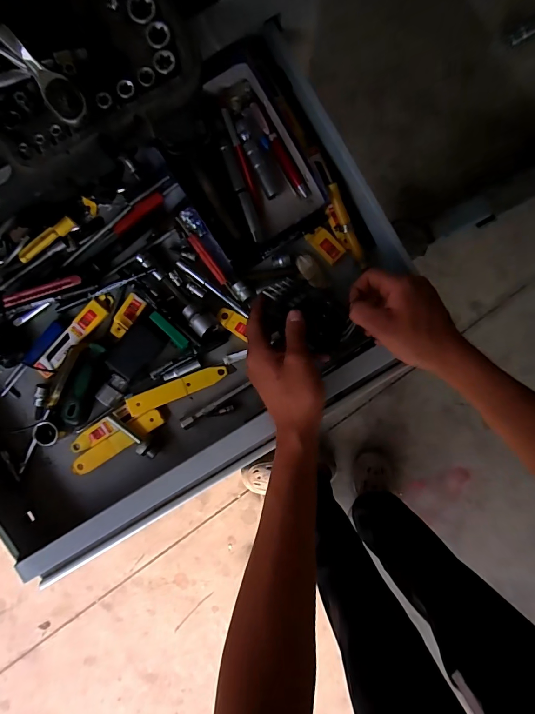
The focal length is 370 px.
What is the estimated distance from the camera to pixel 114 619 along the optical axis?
1.143 meters

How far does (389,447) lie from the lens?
1131 mm

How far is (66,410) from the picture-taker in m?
0.447

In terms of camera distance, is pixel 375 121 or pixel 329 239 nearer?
pixel 329 239

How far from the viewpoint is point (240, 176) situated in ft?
1.471

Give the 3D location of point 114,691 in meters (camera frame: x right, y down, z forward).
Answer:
(-0.480, 1.051, 1.162)

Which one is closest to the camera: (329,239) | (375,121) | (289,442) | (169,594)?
(289,442)

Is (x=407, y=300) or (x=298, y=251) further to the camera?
(x=298, y=251)

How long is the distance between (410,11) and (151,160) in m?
1.076

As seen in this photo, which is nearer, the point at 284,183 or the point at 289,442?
the point at 289,442

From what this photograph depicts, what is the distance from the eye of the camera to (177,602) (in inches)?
46.50

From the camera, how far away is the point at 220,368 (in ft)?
1.549

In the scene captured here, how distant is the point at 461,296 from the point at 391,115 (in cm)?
55.6

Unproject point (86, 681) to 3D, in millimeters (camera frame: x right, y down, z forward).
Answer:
(-557, 998, 1140)

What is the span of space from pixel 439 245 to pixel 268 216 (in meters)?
0.793

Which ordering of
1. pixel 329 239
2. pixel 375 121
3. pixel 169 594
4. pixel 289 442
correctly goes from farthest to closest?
1. pixel 169 594
2. pixel 375 121
3. pixel 329 239
4. pixel 289 442

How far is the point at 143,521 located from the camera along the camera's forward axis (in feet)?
1.439

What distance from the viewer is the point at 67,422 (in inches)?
17.66

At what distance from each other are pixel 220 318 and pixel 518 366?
105.5 cm

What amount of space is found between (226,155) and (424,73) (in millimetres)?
966

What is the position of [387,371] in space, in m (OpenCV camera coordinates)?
(0.138, 0.016, 0.426)

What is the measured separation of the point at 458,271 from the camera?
1.093 meters

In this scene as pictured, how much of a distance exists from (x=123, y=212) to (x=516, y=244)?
109.3cm
